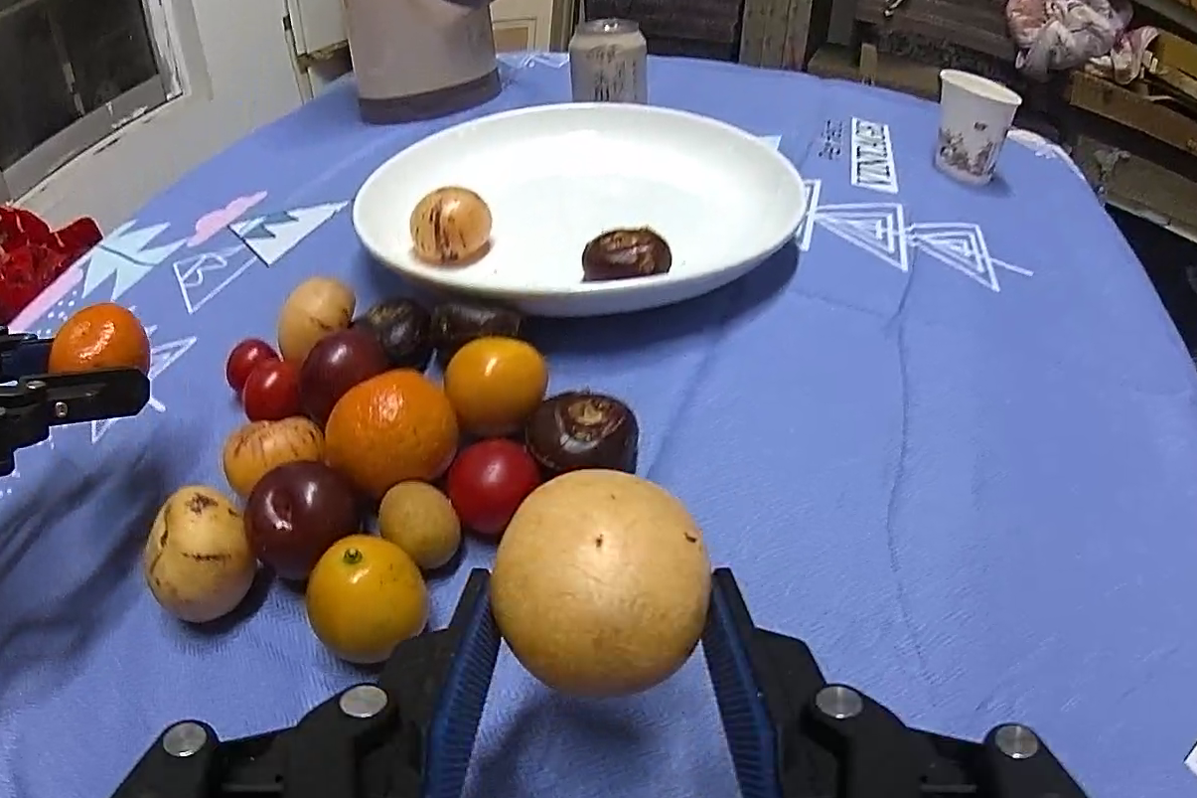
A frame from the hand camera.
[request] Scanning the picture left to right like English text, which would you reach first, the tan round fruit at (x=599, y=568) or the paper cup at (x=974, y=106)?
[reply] the tan round fruit
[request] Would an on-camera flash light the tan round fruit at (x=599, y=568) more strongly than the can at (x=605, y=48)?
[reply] yes
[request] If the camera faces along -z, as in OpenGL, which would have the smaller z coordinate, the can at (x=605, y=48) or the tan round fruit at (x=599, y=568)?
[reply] the can
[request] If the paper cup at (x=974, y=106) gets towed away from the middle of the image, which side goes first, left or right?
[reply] right
